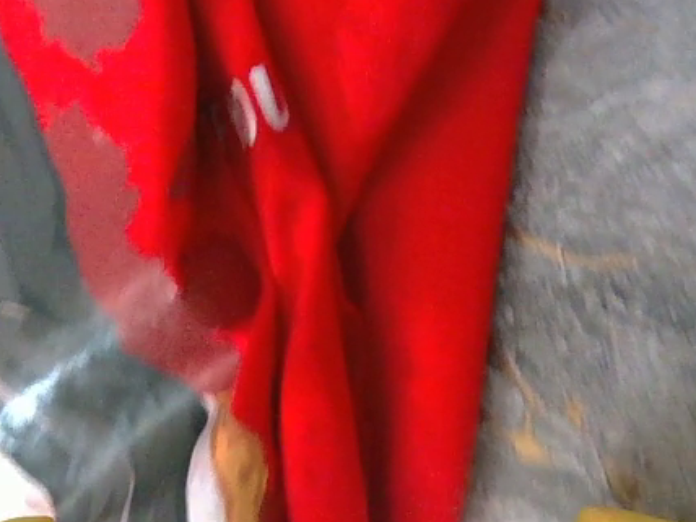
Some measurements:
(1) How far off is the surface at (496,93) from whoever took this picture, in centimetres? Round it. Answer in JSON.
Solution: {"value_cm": 9}
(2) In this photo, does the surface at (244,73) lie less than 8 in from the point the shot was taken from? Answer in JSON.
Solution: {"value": true}
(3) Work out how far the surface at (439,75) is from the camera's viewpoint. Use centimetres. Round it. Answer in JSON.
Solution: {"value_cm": 9}
